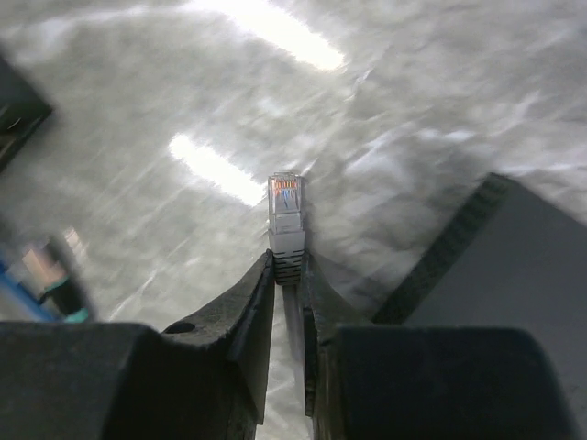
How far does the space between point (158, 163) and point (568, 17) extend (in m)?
0.16

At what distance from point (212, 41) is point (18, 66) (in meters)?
0.08

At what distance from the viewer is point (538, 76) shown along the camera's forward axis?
0.12 metres

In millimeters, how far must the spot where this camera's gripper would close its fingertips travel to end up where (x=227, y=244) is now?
28

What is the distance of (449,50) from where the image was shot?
0.407 feet

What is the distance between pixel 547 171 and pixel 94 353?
14.8 cm

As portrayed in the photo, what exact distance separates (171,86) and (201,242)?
6.4 centimetres

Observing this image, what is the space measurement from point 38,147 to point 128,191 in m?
0.04

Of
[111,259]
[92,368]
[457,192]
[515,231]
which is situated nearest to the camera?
[92,368]

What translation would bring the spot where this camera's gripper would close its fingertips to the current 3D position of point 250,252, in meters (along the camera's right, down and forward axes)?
(-0.016, -0.004, 0.005)

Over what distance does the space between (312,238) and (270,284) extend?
34 millimetres

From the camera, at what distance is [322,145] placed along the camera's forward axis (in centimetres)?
13.8

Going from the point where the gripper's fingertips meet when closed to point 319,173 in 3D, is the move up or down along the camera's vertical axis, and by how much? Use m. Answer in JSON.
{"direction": "up", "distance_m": 0.036}

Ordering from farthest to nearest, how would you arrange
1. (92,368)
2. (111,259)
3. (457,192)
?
1. (111,259)
2. (457,192)
3. (92,368)

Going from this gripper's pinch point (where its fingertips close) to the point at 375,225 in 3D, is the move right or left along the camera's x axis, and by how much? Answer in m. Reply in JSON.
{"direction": "right", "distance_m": 0.035}

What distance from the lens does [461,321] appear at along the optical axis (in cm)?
12.2

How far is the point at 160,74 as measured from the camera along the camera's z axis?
0.14m

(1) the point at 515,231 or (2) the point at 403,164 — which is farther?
(2) the point at 403,164

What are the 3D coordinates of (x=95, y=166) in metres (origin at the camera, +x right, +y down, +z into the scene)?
(-0.088, -0.022, 0.154)

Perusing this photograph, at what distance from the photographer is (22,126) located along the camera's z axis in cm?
14.5

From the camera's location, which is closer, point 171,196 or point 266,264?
point 266,264

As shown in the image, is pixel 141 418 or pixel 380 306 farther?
pixel 380 306

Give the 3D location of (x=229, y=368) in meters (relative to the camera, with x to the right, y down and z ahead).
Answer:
(-0.012, 0.025, 0.061)

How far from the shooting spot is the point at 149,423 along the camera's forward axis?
0.04 metres

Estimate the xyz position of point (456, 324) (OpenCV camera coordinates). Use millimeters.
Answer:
(53, 37, 123)

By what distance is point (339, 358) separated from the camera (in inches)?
1.32

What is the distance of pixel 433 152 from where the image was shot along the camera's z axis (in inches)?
5.26
